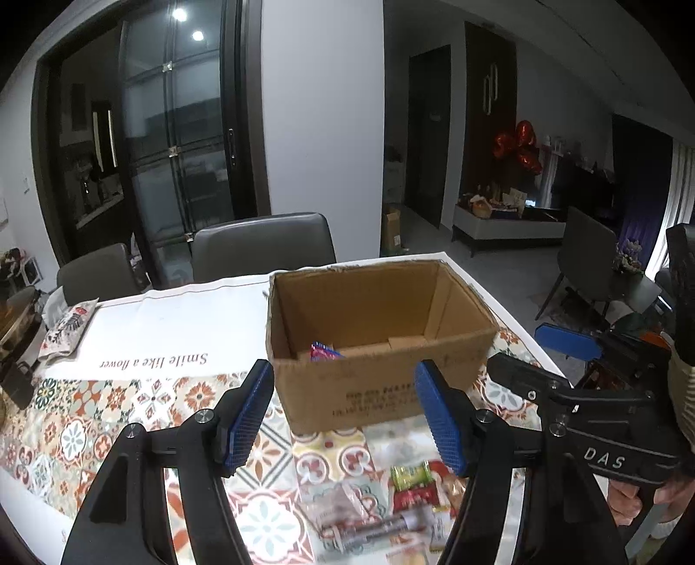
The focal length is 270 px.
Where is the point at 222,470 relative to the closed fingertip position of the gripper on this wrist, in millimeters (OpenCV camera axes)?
(-36, 18, -69)

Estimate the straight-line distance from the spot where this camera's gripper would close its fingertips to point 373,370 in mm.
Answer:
111

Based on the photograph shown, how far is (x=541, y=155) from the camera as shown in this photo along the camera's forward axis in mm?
2069

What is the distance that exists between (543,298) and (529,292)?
0.440 ft

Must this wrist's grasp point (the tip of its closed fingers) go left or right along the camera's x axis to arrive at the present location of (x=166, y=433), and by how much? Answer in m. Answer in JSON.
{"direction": "left", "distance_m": 0.061}

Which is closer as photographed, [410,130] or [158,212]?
[158,212]

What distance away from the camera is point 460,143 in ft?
6.728

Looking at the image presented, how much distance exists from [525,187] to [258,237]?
9.310ft

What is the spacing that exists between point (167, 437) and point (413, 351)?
0.663 feet

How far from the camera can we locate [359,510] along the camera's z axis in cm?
21.7

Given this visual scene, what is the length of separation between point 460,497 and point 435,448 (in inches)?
2.97

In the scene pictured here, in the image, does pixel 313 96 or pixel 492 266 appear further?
pixel 492 266

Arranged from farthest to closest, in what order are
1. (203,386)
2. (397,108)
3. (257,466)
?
1. (397,108)
2. (203,386)
3. (257,466)

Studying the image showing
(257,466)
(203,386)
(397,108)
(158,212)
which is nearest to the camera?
(257,466)

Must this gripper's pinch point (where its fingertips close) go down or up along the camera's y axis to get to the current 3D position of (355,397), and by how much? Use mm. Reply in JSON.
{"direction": "down", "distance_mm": 68}

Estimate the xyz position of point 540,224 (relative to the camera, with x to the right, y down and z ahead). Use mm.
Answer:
(2062, -744, 2189)

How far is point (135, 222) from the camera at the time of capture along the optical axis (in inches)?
45.38

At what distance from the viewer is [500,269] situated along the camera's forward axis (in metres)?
2.066

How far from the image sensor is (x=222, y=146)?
1.105 meters

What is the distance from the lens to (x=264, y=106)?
96.4 cm

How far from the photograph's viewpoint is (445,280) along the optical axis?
1.142ft

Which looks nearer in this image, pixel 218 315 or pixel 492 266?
pixel 218 315

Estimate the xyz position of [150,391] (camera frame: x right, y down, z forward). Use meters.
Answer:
(-0.322, 0.159, 0.336)

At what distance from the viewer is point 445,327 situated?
0.364 metres

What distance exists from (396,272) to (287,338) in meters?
0.182

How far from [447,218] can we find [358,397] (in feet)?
8.952

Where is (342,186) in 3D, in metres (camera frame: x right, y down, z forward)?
(-0.007, -0.562, 1.296)
